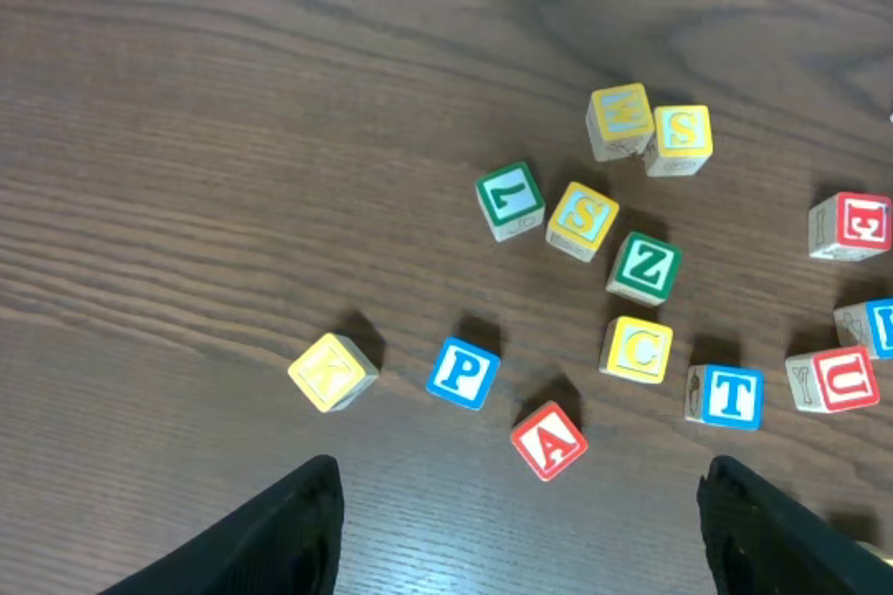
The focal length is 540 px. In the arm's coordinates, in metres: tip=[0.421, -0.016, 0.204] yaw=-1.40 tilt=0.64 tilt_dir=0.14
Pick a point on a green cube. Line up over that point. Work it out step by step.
Green cube: pixel (642, 275)
Where the gripper would land: (506, 427)
Gap right in the image ≈ 0.071 m
Gap up in the image ≈ 0.080 m
Image right, in the arm's axes = (cos(yaw), sin(yaw)) = (cos(-1.40), sin(-1.40)) = (0.170, -0.985)
Image up, in the arm's axes = (-sin(yaw), cos(yaw)) = (0.985, 0.170)
Move = gap right × image right + gap up × image up = 0.071 × (0.170, -0.985) + 0.080 × (0.985, 0.170) = (0.091, -0.056) m
Target = tip + move = (0.421, -0.016) + (0.091, -0.056) = (0.512, -0.072) m
Distance to move = √(0.091² + (-0.056)²) = 0.107 m
Lined up before the move (within 0.02 m)? 0.107 ≥ 0.02, so no
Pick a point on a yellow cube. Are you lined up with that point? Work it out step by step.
Yellow cube: pixel (639, 339)
Where the gripper would land: (506, 427)
Gap right in the image ≈ 0.068 m
Gap up in the image ≈ 0.046 m
Image right, in the arm's axes = (cos(yaw), sin(yaw)) = (cos(-1.40), sin(-1.40)) = (0.170, -0.985)
Image up, in the arm's axes = (-sin(yaw), cos(yaw)) = (0.985, 0.170)
Move = gap right × image right + gap up × image up = 0.068 × (0.170, -0.985) + 0.046 × (0.985, 0.170) = (0.057, -0.059) m
Target = tip + move = (0.421, -0.016) + (0.057, -0.059) = (0.478, -0.075) m
Distance to move = √(0.057² + (-0.059)²) = 0.082 m
Lined up (within 0.02 m)? 0.082 ≥ 0.02, so no
